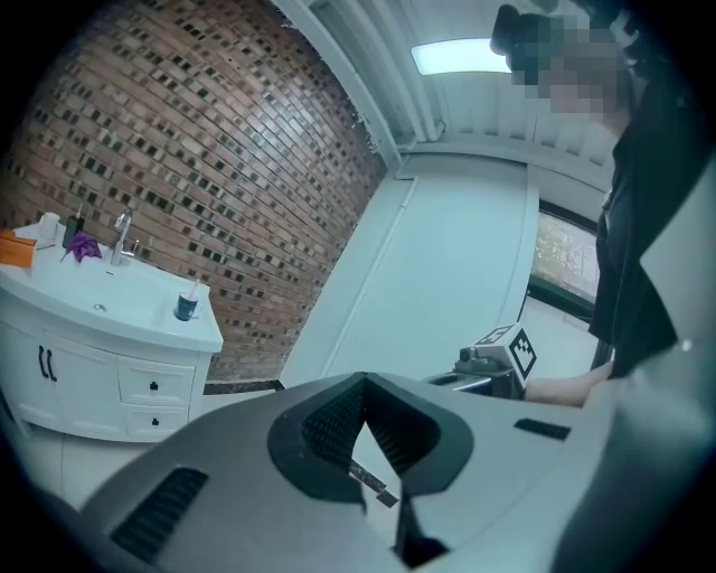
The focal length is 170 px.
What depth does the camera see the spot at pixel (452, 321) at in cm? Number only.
96.4

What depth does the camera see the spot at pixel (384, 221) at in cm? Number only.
143.3

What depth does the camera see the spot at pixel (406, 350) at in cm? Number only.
104.4

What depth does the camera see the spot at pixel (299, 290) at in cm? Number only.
131.5

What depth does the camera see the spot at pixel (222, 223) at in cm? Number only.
72.5

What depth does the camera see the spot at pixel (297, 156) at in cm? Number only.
88.4

